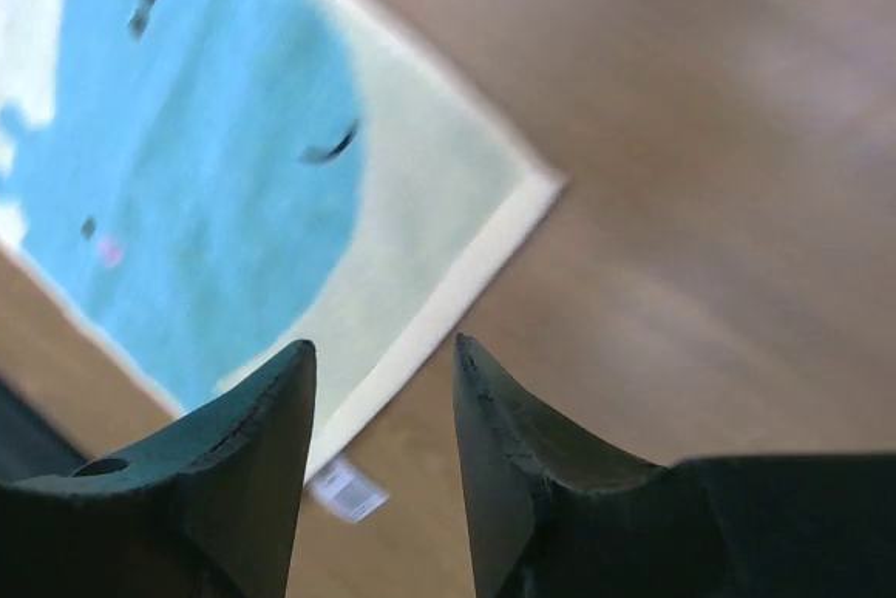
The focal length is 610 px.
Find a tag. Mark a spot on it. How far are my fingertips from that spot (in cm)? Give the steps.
Where the fingertips would meet: pixel (383, 351), depth ≈ 14.9 cm
Tag: pixel (342, 487), depth ≈ 31.4 cm
Forward = object depth - fingertip depth = 31.4 - 14.9 = 16.5 cm
Right of the fingertips ≈ -2.7 cm
Down from the fingertips ≈ 9.2 cm
Total distance = √(forward² + right² + down²) = √(16.5² + (-2.7)² + 9.2²) = 19.1 cm
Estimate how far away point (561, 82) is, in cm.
20.1
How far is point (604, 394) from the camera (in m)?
0.235
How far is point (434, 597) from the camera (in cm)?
31.6
